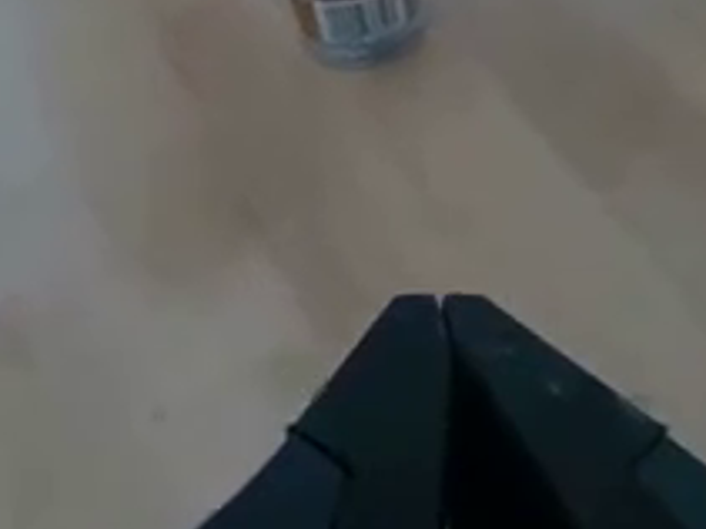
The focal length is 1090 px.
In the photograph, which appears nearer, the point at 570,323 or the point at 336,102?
the point at 570,323

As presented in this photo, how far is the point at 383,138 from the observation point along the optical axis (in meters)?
0.328

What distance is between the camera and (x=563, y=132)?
0.318 meters

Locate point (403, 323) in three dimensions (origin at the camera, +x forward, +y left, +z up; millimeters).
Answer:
(99, -4, -5)

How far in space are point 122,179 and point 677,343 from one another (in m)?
0.171

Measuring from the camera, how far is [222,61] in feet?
1.179

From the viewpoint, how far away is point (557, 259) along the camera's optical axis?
0.293 metres

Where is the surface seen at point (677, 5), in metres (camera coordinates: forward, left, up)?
(0.341, -0.104, 0.083)

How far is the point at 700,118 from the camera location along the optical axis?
1.029 feet

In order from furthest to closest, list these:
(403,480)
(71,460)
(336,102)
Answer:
1. (336,102)
2. (71,460)
3. (403,480)

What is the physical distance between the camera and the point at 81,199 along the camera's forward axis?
1.095ft

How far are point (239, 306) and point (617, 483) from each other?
237 millimetres

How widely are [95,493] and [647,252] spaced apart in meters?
0.155

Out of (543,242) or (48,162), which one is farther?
(48,162)

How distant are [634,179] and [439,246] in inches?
2.28

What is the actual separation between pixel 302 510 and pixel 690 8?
31.0 cm

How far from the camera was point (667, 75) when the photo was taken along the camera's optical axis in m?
0.325

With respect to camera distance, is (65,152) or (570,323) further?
(65,152)

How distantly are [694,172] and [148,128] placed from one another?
16.8 centimetres

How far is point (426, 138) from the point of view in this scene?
12.80 inches

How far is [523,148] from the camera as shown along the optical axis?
1.041 ft

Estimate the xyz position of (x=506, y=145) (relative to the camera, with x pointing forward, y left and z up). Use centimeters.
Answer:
(31.9, -4.5, 3.5)

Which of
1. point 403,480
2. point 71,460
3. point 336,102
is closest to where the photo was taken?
point 403,480
